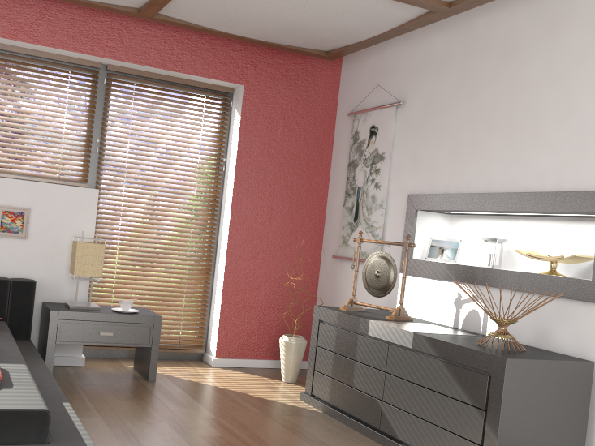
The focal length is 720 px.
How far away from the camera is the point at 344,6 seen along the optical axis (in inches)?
163

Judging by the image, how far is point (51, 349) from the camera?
4.25 metres

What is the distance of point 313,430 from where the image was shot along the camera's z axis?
3804 mm

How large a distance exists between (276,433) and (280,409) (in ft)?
1.70

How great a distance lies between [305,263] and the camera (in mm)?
5620

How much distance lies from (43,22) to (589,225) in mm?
3561

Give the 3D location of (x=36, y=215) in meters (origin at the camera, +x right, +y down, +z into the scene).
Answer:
(-1.70, -0.05, 4.62)

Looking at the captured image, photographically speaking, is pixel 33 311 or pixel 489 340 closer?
pixel 489 340

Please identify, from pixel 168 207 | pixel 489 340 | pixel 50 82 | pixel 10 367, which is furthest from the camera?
pixel 168 207

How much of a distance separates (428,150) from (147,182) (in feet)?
6.66

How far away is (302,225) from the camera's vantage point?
221 inches

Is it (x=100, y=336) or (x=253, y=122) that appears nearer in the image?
(x=100, y=336)

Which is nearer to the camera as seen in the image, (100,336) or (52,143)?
(100,336)

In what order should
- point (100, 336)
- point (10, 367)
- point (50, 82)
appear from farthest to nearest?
point (50, 82) → point (100, 336) → point (10, 367)

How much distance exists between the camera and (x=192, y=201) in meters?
5.45

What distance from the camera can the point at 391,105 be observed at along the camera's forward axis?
4.96 meters

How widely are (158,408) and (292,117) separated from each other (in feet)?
8.40

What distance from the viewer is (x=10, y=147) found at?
4.85 metres

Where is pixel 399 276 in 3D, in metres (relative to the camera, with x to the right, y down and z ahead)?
(0.66, 0.35, 4.71)

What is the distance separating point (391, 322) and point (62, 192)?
2315 mm

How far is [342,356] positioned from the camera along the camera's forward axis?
416cm

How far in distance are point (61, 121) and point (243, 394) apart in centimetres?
226

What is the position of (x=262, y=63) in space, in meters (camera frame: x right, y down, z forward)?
(-0.26, -1.19, 5.42)
